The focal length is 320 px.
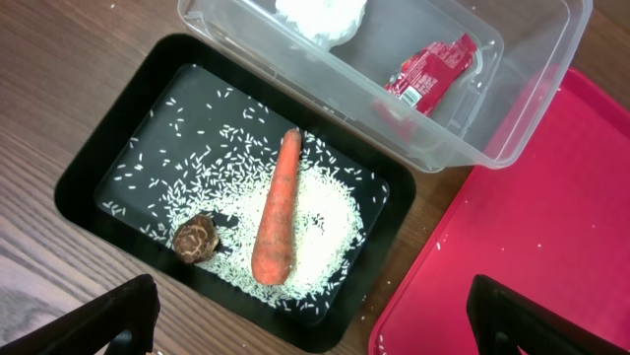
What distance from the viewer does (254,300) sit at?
30.3 cm

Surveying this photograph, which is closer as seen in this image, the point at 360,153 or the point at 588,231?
the point at 360,153

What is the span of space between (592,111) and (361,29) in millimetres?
299

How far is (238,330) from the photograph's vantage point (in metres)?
0.303

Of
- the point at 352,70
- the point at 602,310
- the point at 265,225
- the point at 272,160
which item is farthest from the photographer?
the point at 602,310

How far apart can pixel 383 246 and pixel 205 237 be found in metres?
0.161

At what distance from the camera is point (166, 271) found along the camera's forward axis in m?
0.260

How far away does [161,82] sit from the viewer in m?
0.302

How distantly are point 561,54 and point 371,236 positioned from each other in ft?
0.822

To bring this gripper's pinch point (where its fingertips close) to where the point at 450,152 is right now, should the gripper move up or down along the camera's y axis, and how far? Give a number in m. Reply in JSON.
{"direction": "up", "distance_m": 0.056}

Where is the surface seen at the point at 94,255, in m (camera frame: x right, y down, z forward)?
(-0.202, 0.071, 0.289)

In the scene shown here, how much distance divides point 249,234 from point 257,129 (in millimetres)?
103

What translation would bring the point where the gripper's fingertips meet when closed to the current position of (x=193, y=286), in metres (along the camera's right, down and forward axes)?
(-0.100, 0.056, 0.169)

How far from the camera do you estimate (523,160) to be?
362 mm

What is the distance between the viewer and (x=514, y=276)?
0.348m

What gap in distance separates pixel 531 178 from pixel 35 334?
0.426 m

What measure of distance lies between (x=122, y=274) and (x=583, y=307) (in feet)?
1.604

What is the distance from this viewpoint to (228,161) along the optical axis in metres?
0.312

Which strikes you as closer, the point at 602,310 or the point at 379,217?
the point at 379,217

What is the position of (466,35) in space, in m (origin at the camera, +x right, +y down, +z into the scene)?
(0.165, -0.156, 0.347)

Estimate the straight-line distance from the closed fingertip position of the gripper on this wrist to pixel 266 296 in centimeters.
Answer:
23.0

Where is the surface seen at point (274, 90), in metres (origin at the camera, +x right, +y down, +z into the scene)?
(-0.038, -0.082, 0.298)

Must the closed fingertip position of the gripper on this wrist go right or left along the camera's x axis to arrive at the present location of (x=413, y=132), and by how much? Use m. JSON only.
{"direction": "right", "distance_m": 0.089}

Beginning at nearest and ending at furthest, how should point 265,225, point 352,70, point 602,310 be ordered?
point 352,70, point 265,225, point 602,310

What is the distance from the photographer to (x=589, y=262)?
0.364 meters

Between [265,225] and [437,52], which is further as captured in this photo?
[437,52]

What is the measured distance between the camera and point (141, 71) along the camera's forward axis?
270 millimetres
